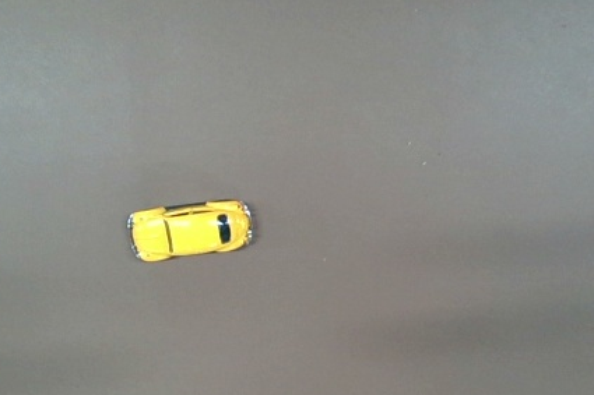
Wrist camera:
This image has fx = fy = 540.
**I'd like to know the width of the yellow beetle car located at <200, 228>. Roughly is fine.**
Approximately 4 centimetres.

